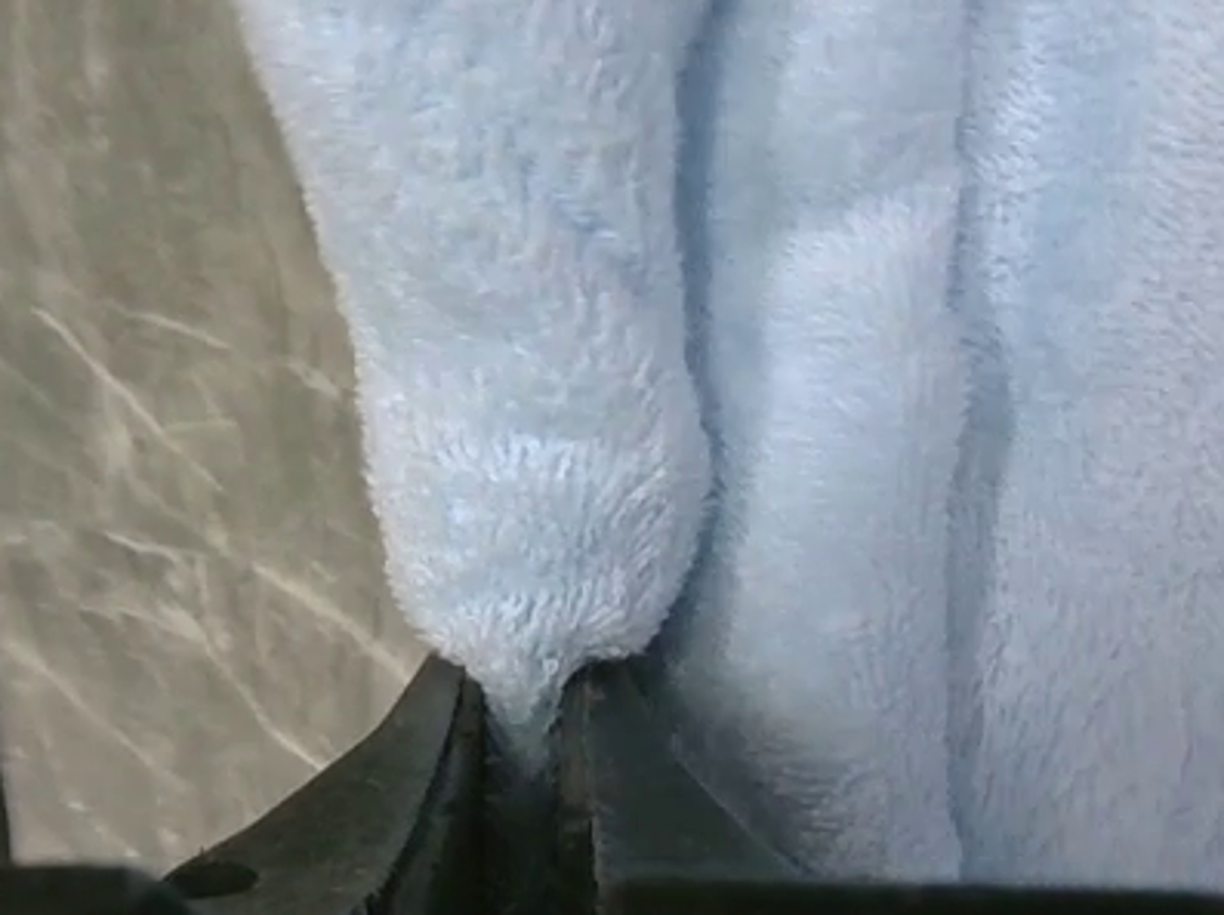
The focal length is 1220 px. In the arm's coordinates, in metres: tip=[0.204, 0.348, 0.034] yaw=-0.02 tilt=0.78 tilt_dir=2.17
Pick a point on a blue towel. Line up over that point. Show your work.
Blue towel: at (932, 226)
Where the gripper would land: (614, 606)
Offset right in the image ≈ 0.044 m
Offset up in the image ≈ 0.052 m
Image right, in the arm's axes = (cos(yaw), sin(yaw)) = (cos(-0.02), sin(-0.02)) = (1.000, -0.020)
Image up, in the arm's axes = (-sin(yaw), cos(yaw)) = (0.020, 1.000)
Move = offset right * image right + offset up * image up = 0.044 * (1.000, -0.020) + 0.052 * (0.020, 1.000) = (0.045, 0.051) m
Target = tip + move = (0.204, 0.348) + (0.045, 0.051) = (0.249, 0.399) m
Length of the move = sqrt(0.045^2 + 0.051^2) = 0.068 m
Already lined up (within 0.02 m)? 0.068 >= 0.02, so no
